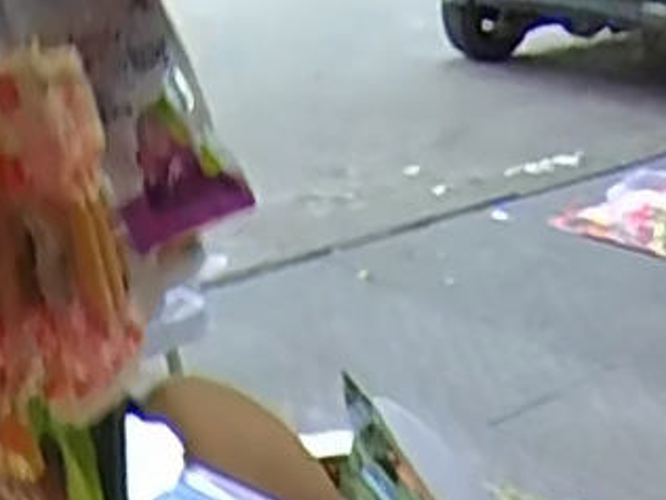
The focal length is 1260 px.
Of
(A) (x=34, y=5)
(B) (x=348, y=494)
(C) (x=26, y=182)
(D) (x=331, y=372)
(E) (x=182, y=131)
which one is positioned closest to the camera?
(A) (x=34, y=5)

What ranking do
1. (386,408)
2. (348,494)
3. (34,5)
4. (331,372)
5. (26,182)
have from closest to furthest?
(34,5), (26,182), (386,408), (348,494), (331,372)

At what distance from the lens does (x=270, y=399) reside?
1.918 metres

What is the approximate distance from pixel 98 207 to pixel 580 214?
2264mm

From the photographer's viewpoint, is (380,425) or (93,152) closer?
(93,152)

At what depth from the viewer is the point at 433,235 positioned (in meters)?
2.463

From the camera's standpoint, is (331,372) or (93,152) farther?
(331,372)

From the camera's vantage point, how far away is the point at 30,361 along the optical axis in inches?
21.05

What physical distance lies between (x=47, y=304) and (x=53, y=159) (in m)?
0.061

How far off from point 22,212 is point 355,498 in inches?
26.04

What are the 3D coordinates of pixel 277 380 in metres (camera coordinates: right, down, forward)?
(-0.085, 0.198, 1.910)

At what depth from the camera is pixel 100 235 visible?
543mm

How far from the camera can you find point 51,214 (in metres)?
0.515

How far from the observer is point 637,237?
2610 mm

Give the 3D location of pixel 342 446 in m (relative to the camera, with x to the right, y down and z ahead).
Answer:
(0.008, 0.181, 1.172)

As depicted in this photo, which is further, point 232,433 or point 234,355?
point 234,355

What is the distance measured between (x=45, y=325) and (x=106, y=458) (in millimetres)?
215

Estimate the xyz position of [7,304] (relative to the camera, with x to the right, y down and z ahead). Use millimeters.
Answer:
(-137, 23, 524)

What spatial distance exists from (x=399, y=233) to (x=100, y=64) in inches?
75.33

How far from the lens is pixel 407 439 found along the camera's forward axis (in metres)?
0.976

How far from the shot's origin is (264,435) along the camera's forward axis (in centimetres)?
112.1

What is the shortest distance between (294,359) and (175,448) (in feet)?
2.783

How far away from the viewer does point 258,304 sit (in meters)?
1.923
